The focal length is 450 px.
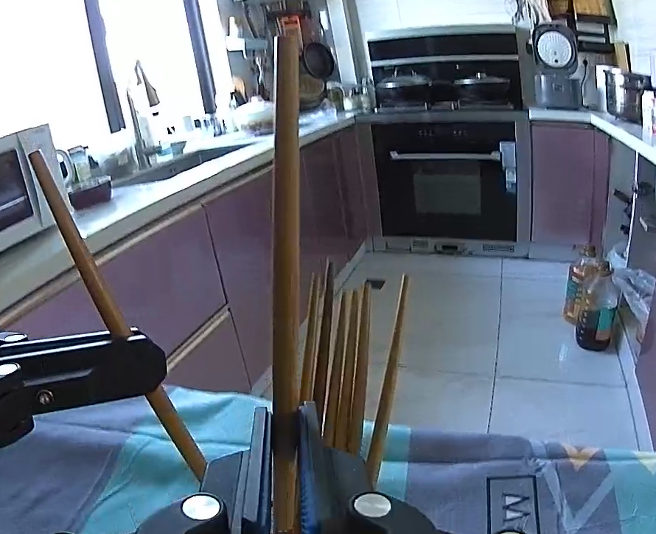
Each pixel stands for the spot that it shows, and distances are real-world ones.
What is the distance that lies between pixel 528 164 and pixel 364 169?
846mm

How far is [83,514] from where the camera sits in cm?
28.8

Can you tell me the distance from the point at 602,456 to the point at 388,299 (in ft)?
5.680

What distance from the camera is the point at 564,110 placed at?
6.266 ft

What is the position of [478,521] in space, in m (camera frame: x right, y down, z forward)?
(0.108, 0.169, 0.262)

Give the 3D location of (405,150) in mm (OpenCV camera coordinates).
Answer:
(398, -592, 2221)

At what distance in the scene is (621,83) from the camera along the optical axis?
4.868 feet

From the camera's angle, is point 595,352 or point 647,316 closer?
point 647,316

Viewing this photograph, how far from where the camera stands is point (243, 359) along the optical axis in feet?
4.358

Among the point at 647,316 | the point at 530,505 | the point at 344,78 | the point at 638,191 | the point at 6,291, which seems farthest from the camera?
the point at 344,78

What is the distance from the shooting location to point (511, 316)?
1777 mm

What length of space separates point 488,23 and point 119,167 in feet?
6.893

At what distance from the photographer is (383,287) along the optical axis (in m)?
2.137

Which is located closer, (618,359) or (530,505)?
(530,505)

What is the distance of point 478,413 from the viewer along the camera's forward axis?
1.310m

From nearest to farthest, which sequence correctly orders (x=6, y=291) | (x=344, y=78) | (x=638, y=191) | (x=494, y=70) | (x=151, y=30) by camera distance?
(x=6, y=291) < (x=638, y=191) < (x=151, y=30) < (x=494, y=70) < (x=344, y=78)

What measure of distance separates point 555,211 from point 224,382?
69.76 inches

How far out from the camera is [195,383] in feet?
3.638

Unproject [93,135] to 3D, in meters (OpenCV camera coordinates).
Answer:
(-0.890, -0.533, 1.541)

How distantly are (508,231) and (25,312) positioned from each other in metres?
2.139

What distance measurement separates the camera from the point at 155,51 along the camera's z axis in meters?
1.838

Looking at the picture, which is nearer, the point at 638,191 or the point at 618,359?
the point at 638,191

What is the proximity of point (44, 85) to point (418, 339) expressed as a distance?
5.562 feet
